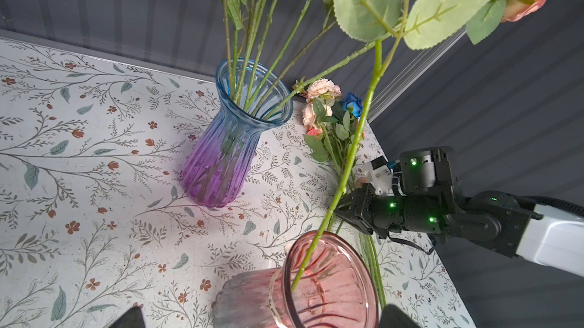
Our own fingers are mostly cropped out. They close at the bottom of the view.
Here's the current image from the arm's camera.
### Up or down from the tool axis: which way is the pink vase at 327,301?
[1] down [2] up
[1]

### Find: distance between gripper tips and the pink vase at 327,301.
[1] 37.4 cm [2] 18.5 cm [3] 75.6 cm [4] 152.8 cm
[2]

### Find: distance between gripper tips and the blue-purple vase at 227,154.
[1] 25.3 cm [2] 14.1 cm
[1]

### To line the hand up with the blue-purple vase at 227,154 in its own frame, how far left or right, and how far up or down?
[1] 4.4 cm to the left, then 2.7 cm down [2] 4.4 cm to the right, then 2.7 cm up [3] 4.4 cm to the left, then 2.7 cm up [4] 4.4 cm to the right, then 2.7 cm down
[1]

